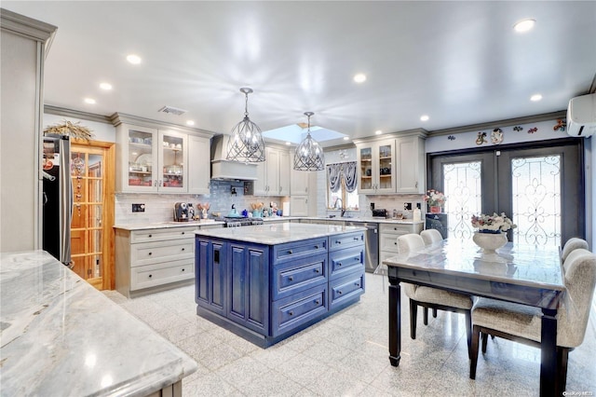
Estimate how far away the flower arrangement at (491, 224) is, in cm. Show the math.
Endpoints: (472, 225), (512, 221)
True size ≈ 34.7 cm
Apparent size = √((512 - 472)² + (225 - 221)²) = 40 px
Focal length ≈ 300 px
Distance from the camera = focal length × true size / apparent size = 300 × 34.7 / 40 = 260.2 cm
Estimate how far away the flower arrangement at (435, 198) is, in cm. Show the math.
Endpoints: (425, 198), (445, 198)
True size ≈ 34.6 cm
Apparent size = 445 - 425 = 20 px
Distance from the camera = focal length × true size / apparent size = 300 × 34.6 / 20 = 519.0 cm
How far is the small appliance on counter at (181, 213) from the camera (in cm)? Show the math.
Endpoints: (181, 202), (181, 221)
True size ≈ 31.0 cm
Apparent size = 221 - 202 = 19 px
Distance from the camera = focal length × true size / apparent size = 300 × 31.0 / 19 = 489.5 cm
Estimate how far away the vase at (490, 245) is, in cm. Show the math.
Endpoints: (473, 240), (507, 240)
True size ≈ 28.9 cm
Apparent size = 507 - 473 = 34 px
Distance from the camera = focal length × true size / apparent size = 300 × 28.9 / 34 = 255.0 cm
